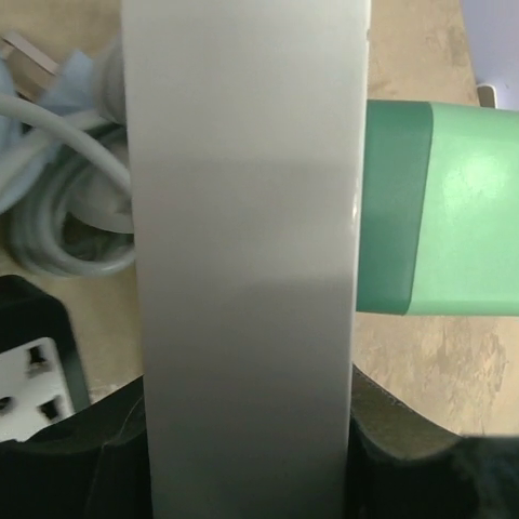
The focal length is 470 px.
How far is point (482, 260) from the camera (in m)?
0.089
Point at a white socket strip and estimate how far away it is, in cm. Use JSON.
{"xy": [244, 195], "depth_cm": 6.2}
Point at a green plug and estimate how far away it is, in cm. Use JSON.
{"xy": [471, 211], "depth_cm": 8.6}
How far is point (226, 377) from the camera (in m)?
0.066
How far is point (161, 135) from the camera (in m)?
0.060
